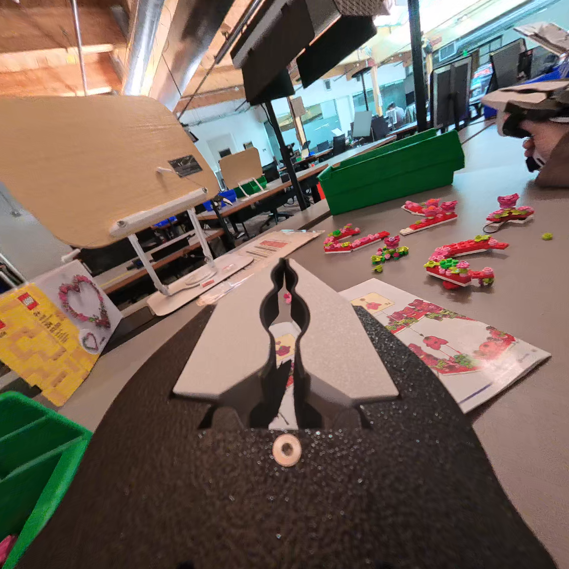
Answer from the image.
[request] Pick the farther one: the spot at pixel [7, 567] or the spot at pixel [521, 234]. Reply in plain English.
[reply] Of the spot at pixel [7, 567] and the spot at pixel [521, 234], the one sitting further away is the spot at pixel [521, 234].
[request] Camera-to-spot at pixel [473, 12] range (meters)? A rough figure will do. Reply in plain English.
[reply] In camera coordinates, the spot at pixel [473, 12] has a depth of 4.4 m.
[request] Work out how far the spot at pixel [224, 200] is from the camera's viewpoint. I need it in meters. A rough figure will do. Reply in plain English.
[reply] From the viewpoint of this photo, the spot at pixel [224, 200] is 1.9 m away.
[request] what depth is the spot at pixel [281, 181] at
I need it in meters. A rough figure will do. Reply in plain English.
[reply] Along the camera's viewing axis, the spot at pixel [281, 181] is 2.1 m out.
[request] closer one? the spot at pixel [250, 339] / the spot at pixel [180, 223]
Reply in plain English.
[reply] Depth-wise, of the spot at pixel [250, 339] and the spot at pixel [180, 223], the nearer is the spot at pixel [250, 339].
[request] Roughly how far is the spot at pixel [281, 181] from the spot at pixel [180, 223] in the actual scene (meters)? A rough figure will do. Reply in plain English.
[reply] Going straight from the spot at pixel [281, 181] to the spot at pixel [180, 223] covers 2.2 m.
